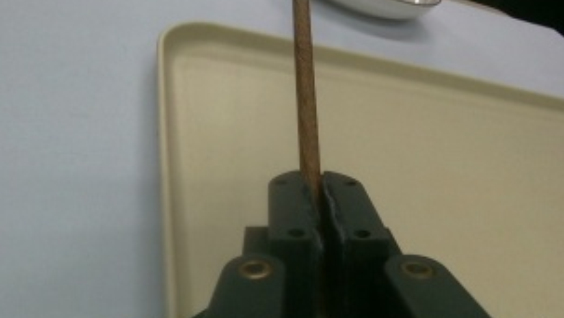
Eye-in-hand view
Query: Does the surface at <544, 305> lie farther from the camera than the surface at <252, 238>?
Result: Yes.
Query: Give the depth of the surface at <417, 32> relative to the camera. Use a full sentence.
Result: In this image, the depth of the surface at <417, 32> is roughly 404 millimetres.
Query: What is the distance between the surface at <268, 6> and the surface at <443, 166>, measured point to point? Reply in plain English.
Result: Straight-line distance, the surface at <268, 6> to the surface at <443, 166>: 186 millimetres.
